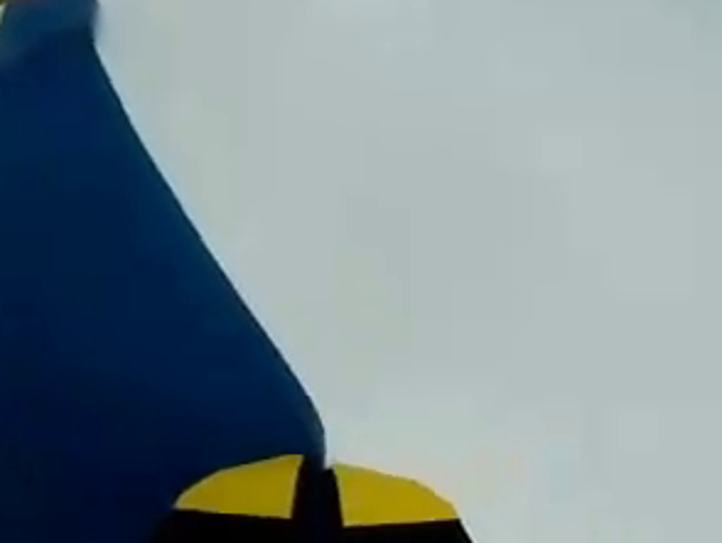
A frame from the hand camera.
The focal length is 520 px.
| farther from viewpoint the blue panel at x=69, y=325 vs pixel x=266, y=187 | pixel x=266, y=187 |
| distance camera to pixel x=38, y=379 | 0.117 m |
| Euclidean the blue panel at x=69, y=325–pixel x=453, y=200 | 0.131 m |
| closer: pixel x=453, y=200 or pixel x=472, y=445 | pixel x=472, y=445 |
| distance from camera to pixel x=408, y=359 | 0.149 m |
